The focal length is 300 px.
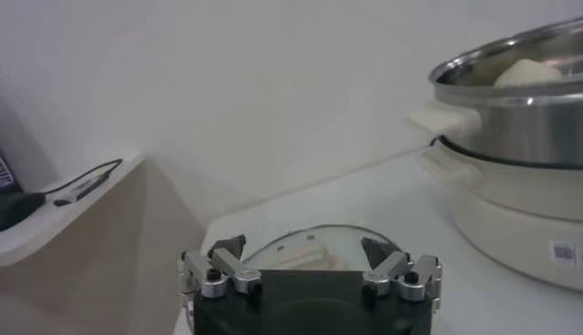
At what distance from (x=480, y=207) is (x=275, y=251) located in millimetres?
315

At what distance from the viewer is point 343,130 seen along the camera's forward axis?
26.07 inches

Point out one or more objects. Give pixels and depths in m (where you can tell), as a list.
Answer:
- glass cover [274,247]
- steamer [519,109]: 0.251 m

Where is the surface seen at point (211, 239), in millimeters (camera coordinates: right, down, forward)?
(-170, 149, 626)

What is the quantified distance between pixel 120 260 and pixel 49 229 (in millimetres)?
419

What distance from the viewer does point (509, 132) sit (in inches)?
10.50

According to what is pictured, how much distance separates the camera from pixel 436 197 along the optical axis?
1.670ft

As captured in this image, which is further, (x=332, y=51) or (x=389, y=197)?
(x=332, y=51)

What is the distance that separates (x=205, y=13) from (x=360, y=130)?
0.392m

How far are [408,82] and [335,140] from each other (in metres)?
0.196

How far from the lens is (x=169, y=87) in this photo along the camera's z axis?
2.005 ft

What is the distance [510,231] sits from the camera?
1.045ft

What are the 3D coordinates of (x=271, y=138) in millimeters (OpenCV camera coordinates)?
(-46, -66, 660)

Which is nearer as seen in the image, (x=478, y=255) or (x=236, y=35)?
(x=478, y=255)

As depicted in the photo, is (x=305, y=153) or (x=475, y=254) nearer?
(x=475, y=254)

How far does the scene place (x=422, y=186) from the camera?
552 mm

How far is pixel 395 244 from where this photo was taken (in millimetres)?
445

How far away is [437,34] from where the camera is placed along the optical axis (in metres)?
0.601
